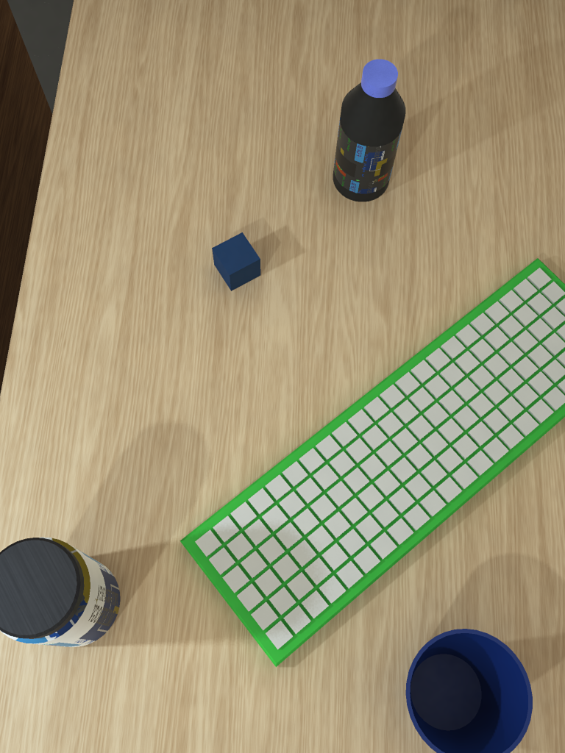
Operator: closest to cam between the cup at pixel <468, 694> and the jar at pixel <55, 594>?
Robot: From the camera's viewpoint, the closer of the cup at pixel <468, 694> and the jar at pixel <55, 594> is the jar.
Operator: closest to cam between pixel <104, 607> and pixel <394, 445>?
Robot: From the camera's viewpoint, the closer of pixel <104, 607> and pixel <394, 445> is pixel <104, 607>.
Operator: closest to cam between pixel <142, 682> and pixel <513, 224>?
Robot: From the camera's viewpoint, the closer of pixel <142, 682> and pixel <513, 224> is pixel <142, 682>.
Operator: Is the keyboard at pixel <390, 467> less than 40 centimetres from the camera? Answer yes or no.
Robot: no
